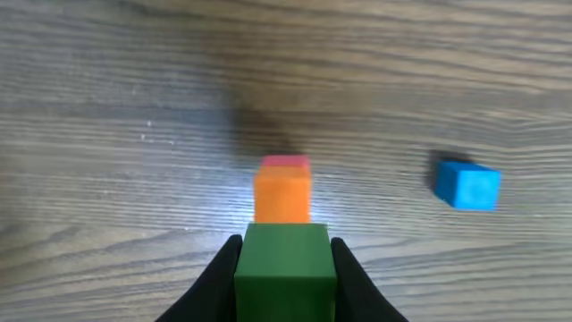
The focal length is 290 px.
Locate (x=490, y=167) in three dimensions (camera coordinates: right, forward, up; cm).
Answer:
(14.7, 20.7, -0.3)

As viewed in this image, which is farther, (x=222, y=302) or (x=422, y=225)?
(x=422, y=225)

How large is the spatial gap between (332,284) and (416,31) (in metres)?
0.18

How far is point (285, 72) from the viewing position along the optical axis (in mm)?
196

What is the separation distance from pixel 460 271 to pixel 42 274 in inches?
12.78

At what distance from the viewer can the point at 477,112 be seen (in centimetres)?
20.0

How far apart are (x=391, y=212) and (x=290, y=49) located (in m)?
0.14

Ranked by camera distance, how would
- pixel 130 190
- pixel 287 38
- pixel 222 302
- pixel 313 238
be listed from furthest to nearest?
pixel 130 190
pixel 287 38
pixel 313 238
pixel 222 302

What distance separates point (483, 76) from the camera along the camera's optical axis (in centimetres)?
19.6

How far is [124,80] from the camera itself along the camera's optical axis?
7.76 inches

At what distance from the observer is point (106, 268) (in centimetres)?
22.5

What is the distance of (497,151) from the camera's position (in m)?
0.20

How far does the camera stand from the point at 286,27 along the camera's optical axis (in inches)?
7.52

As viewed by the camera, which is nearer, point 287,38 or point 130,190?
point 287,38

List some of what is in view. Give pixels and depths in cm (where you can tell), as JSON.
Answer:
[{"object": "red cube", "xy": [285, 161]}, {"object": "blue cube", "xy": [467, 186], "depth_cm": 18.4}, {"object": "orange cube", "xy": [281, 199], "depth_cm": 13.3}, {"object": "green cube", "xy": [286, 258], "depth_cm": 8.0}]

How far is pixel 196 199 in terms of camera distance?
21.4 centimetres

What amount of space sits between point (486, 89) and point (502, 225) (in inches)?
4.00

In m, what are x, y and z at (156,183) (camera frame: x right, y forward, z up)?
(-0.092, 0.211, -0.014)
